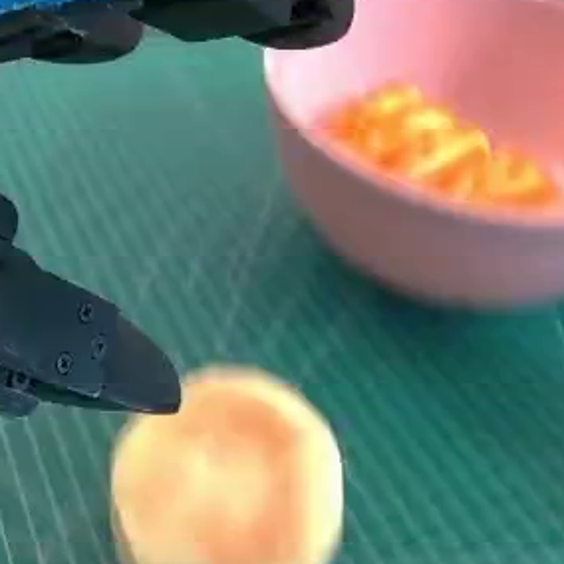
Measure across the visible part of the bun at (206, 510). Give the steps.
Physical size ≈ 6.9 cm
Edge pixels: (110, 510), (344, 510)
Size in the image = 344 - 110 = 234 px
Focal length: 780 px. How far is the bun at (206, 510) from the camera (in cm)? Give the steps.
Distance from the camera = focal length × physical size / size in the image = 780 × 6.9 / 234 = 23.0 cm
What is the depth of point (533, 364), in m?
0.336
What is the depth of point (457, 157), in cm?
35.2
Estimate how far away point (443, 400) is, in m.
0.319
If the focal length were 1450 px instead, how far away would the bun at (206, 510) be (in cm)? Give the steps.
Distance from the camera = focal length × physical size / size in the image = 1450 × 6.9 / 234 = 42.8 cm
